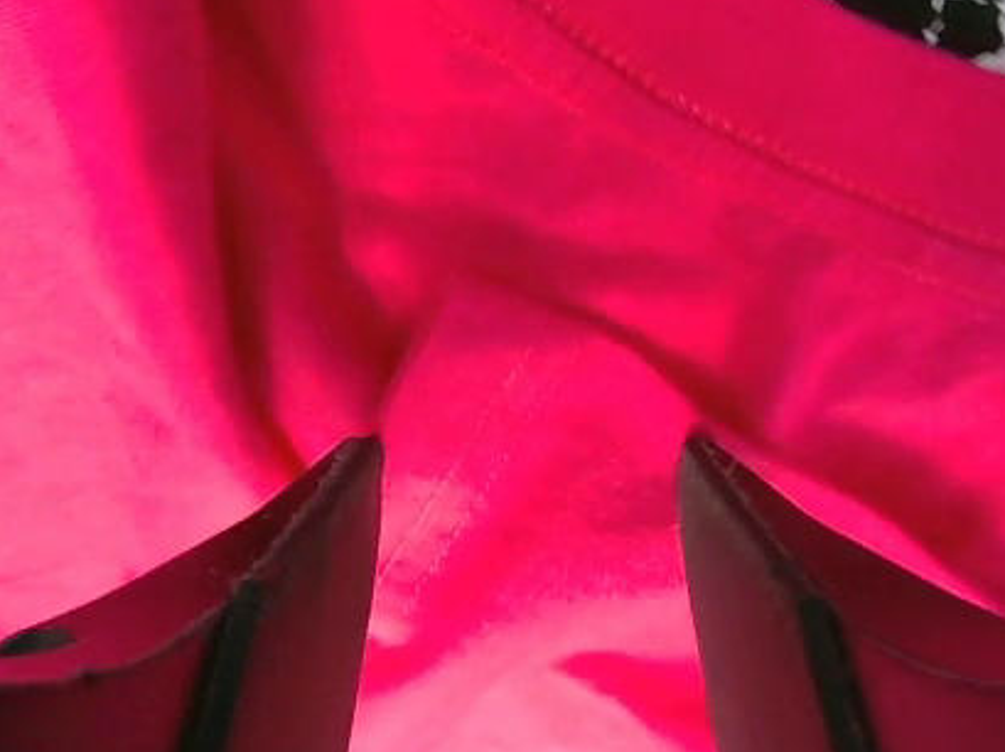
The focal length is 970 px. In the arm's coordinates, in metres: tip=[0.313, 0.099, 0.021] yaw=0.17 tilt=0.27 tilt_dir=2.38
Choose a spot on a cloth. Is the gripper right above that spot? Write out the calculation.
Cloth: at (237, 101)
Going straight down, the gripper lands at: (528, 452)
Gap right in the image ≈ -0.041 m
Gap up in the image ≈ 0.052 m
Image right, in the arm's axes = (cos(yaw), sin(yaw)) = (cos(0.17), sin(0.17)) = (0.986, 0.169)
Image up, in the arm's axes = (-sin(yaw), cos(yaw)) = (-0.169, 0.986)
Move = gap right × image right + gap up × image up = -0.041 × (0.986, 0.169) + 0.052 × (-0.169, 0.986) = (-0.049, 0.044) m
New position = tip + move = (0.313, 0.099) + (-0.049, 0.044) = (0.264, 0.143) m
Length of the move = √((-0.049)² + 0.044²) = 0.066 m
Lined up (within 0.02 m)? 0.066 ≥ 0.02, so no
